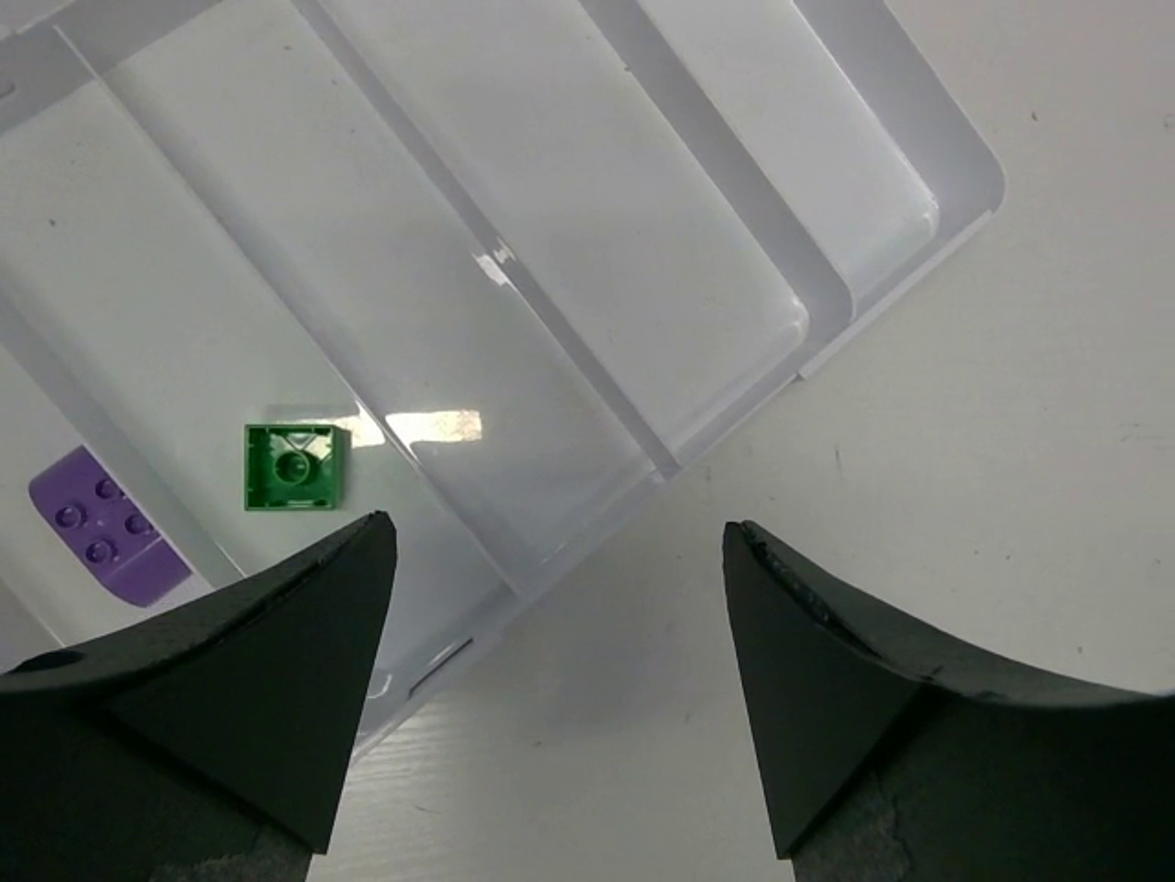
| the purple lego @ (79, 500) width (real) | 2.6cm. |
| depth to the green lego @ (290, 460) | 27.1cm. |
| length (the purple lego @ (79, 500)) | 6.0cm. |
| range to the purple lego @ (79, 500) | 25.5cm. |
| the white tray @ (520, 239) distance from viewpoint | 30.5cm. |
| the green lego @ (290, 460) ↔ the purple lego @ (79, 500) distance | 7.3cm. |
